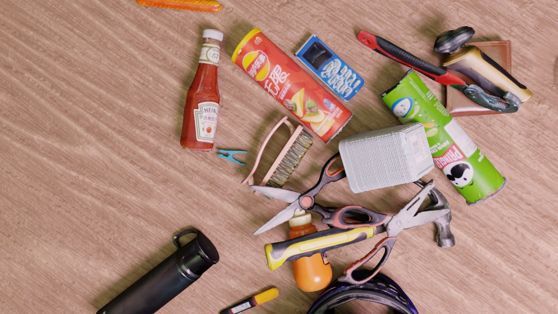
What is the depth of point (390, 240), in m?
0.634
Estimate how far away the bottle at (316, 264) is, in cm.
69.8
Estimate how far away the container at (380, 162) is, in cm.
63.1
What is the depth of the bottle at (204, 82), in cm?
68.8
